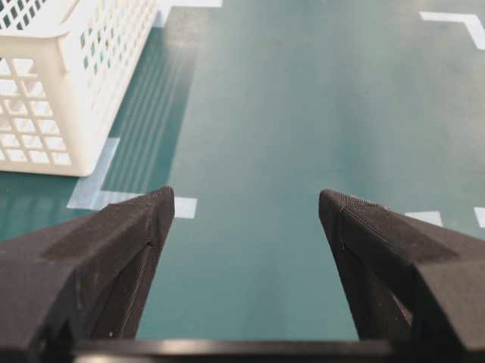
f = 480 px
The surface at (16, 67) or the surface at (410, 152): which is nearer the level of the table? The surface at (410, 152) is lower.
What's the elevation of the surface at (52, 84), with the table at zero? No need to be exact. It's 9 centimeters up.
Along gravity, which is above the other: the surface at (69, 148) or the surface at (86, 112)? It's the surface at (86, 112).
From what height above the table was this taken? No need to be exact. The camera is at 26 centimeters.
